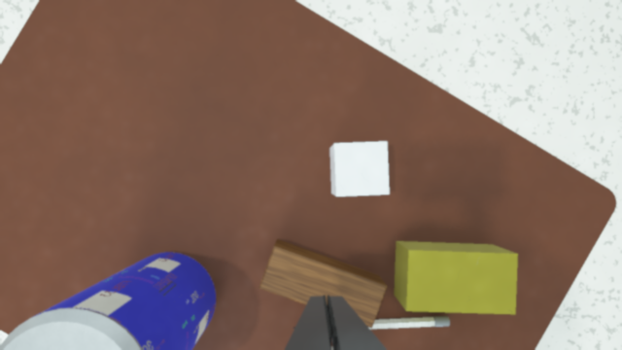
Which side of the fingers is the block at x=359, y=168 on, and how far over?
0.027 meters to the right

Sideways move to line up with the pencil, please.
0.074 meters to the right

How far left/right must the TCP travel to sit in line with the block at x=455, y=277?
0.098 meters to the right

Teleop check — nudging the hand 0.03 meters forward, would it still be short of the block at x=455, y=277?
yes

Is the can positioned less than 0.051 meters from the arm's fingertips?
no

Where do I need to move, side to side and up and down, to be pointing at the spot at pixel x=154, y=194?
0.132 meters to the left, then 0.042 meters up

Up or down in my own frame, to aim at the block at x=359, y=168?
up

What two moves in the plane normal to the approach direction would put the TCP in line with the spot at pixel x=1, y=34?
0.253 meters to the left, then 0.170 meters up

